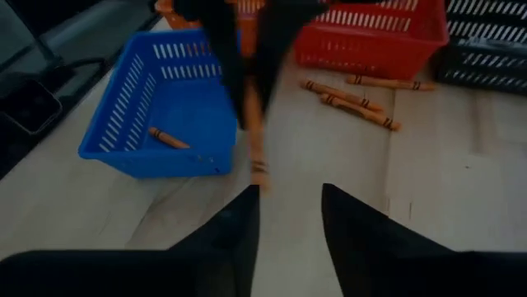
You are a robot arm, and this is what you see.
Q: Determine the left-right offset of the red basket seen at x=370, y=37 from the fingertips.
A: Right 0.089 m
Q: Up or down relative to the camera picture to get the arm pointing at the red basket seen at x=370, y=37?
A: Up
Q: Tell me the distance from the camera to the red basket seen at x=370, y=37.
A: 0.254 m
